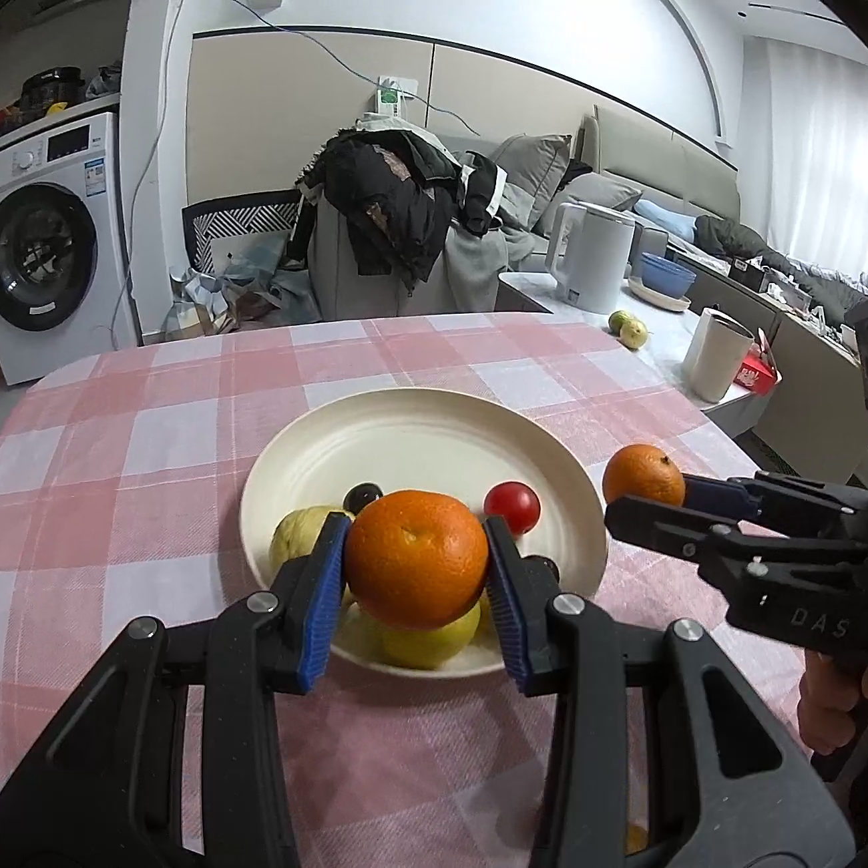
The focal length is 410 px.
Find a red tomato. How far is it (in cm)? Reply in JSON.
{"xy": [513, 501], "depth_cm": 22.8}
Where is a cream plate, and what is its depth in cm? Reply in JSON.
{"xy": [454, 444], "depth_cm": 30.7}
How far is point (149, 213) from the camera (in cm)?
102.7
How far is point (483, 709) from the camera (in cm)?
16.0
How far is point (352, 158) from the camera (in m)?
0.996
